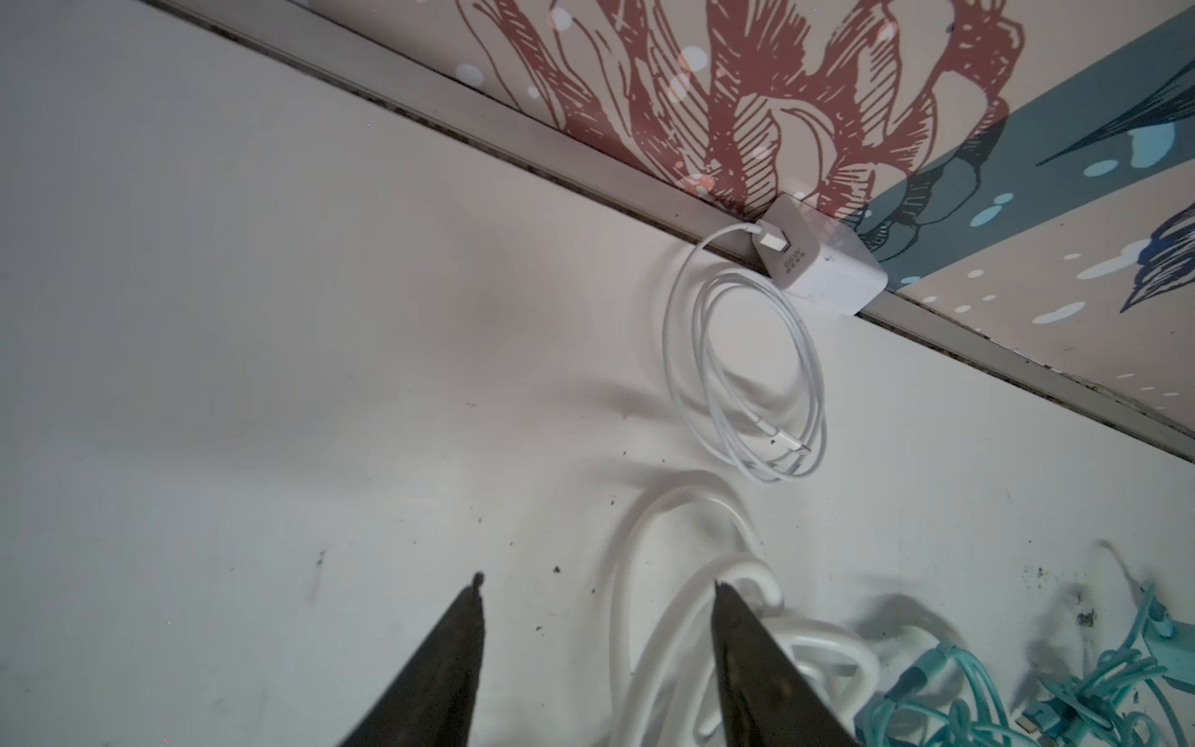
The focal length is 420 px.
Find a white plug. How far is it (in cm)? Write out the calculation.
Position in the image: (823, 266)
Opposite edges: (762, 229), (879, 292)
Span in pixels = √((879 - 762)² + (292 - 229)²) = 133 px
Physical span ≈ 6.8 cm
Depth = focal length × physical span / span in pixels = 420 × 6.8 / 133 = 21.5 cm
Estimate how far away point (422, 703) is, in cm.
6.5
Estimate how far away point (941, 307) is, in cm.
30.3
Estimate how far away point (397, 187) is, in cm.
15.3
